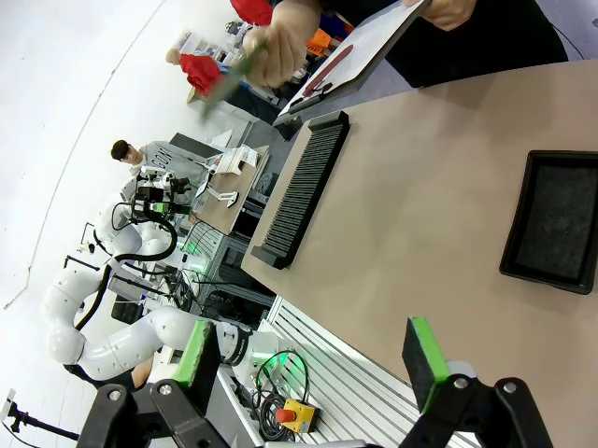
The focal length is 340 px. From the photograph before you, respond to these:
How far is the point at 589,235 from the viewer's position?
307 mm

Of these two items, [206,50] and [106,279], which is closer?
[106,279]

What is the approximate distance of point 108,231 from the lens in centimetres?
86.9

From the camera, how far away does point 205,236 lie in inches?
91.91

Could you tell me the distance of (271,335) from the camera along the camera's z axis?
1064 millimetres

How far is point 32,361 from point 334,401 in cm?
431.8

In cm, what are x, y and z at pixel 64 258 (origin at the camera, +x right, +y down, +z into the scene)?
(-371.3, 42.8, 436.6)

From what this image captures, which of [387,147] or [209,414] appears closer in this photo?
[387,147]

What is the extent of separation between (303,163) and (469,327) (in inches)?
28.86

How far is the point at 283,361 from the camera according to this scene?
0.99 meters

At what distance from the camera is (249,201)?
7.053ft

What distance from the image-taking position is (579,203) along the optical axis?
13.01 inches

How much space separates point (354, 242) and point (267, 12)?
9.489ft

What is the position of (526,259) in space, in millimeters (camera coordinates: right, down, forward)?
(300, 39, 376)

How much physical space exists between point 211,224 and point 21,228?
4036mm

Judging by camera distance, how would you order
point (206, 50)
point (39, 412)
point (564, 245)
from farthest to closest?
point (206, 50)
point (39, 412)
point (564, 245)

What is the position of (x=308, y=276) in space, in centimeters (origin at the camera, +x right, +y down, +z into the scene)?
(2.0, 11.1, 81.1)

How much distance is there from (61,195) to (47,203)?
0.27 meters

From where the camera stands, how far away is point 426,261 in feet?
1.77

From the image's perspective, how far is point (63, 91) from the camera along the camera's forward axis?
380.5cm

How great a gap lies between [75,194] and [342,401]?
5.07 m

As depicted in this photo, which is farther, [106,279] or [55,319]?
[106,279]

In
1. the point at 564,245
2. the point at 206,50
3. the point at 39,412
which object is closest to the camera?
the point at 564,245
